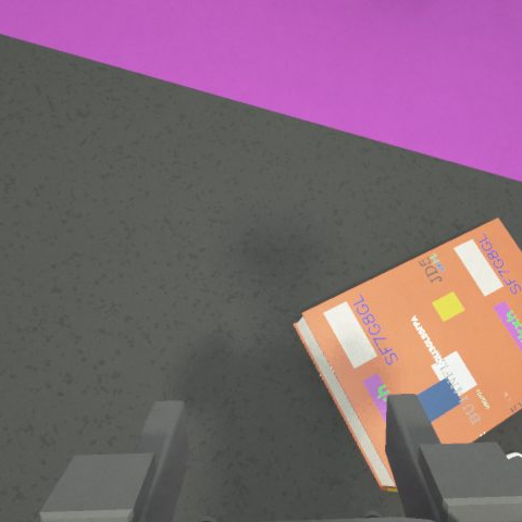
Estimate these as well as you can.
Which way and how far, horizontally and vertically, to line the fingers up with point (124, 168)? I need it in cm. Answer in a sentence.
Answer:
The gripper is lined up with point (124, 168) once it moves 13.3cm left and 6.2cm up.
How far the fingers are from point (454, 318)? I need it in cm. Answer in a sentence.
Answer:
The Euclidean distance from the gripper fingertips to point (454, 318) is 26.5cm.
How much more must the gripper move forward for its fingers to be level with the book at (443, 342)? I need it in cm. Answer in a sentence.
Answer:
The approach-axis offset between the TCP and the book at (443, 342) is 20.8cm.
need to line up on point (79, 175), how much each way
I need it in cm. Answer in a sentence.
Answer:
The in-plane displacement between the gripper axis and point (79, 175) amounts to 16.6cm left and 5.7cm up.
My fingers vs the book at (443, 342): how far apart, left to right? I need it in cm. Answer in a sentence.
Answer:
With respect to the gripper tips, the lateral displacement of the book at (443, 342) is 12.3cm right.
